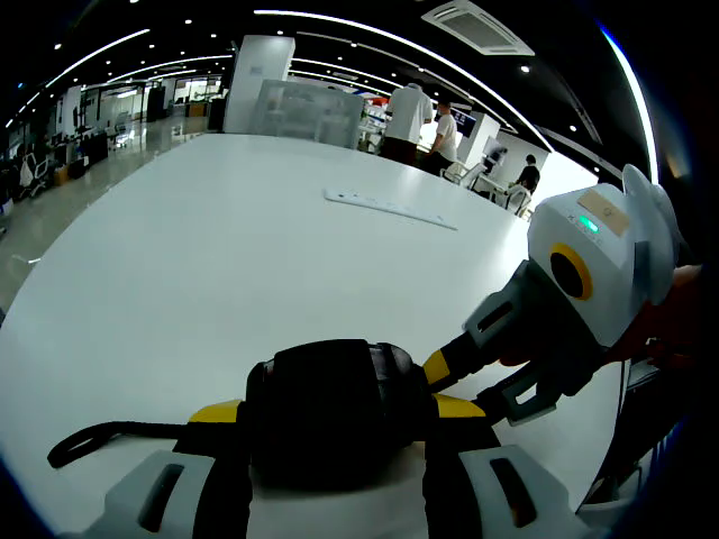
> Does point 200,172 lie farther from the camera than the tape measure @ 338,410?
Yes.
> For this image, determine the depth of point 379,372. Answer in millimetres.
79 millimetres.
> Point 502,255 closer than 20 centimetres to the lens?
No.
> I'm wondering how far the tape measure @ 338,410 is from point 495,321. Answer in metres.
0.123 metres.
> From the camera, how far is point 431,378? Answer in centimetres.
14.3 centimetres.
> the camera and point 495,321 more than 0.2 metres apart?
No.
